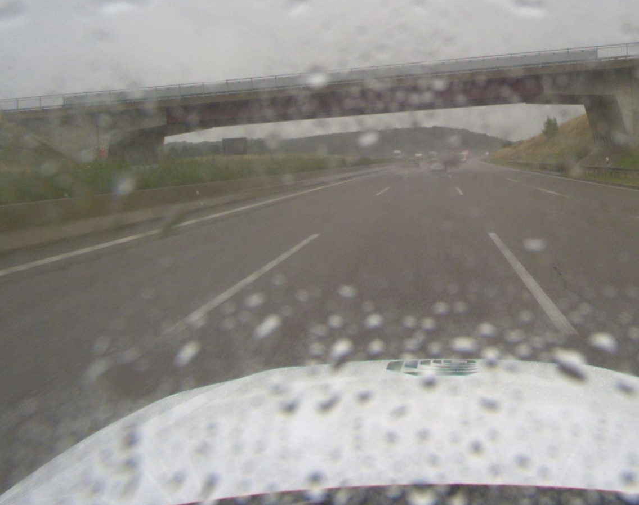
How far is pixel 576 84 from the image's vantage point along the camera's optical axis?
130 ft

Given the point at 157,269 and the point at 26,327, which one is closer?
the point at 26,327

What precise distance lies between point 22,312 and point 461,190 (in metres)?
20.4

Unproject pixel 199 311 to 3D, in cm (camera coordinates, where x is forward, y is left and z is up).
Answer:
(598, 113, -53)

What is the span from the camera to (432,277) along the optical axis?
693 centimetres

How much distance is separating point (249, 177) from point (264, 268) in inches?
645

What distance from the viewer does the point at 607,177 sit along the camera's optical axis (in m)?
31.1

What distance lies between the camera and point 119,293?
7.14 m

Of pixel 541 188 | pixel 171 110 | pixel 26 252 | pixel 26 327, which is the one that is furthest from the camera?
pixel 171 110

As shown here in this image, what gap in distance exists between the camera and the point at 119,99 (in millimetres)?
51754

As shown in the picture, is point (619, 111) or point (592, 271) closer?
point (592, 271)

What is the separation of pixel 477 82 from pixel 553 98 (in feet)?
25.6

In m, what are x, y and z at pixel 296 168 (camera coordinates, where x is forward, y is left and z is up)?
(30.07, 1.06, 4.52)

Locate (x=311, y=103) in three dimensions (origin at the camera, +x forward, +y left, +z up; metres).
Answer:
(47.83, 0.60, 12.95)

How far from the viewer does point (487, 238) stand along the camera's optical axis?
9620mm

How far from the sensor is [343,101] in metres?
46.6

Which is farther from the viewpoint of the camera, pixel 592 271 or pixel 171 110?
pixel 171 110

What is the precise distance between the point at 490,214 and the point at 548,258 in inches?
252

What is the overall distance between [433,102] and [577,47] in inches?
531

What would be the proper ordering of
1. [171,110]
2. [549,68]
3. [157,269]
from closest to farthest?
[157,269]
[549,68]
[171,110]

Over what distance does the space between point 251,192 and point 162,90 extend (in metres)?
32.0

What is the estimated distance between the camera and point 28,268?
29.8 feet

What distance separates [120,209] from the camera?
1402 cm
